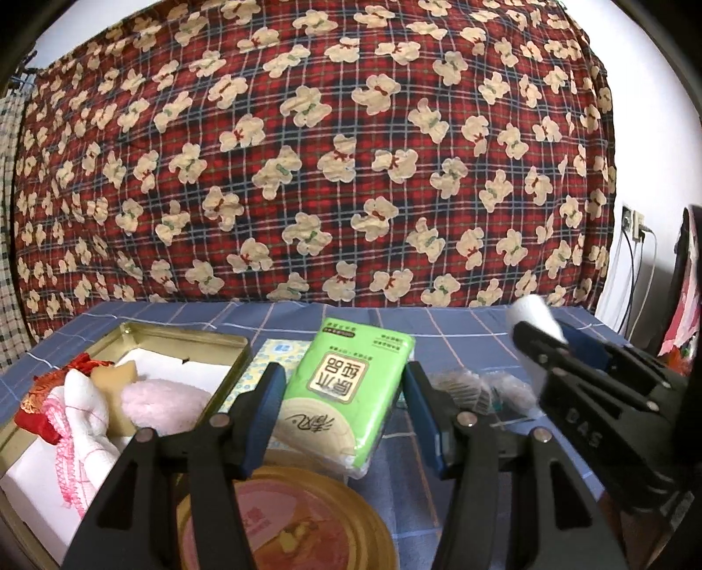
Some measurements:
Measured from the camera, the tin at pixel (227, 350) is 10.2 in away.
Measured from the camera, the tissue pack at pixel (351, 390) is 4.2 in away.
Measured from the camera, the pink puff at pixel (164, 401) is 5.5 in away.
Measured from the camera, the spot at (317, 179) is 14.8 in away.
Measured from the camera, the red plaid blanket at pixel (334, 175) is 14.8 in away.
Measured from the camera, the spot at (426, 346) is 13.6 in away.
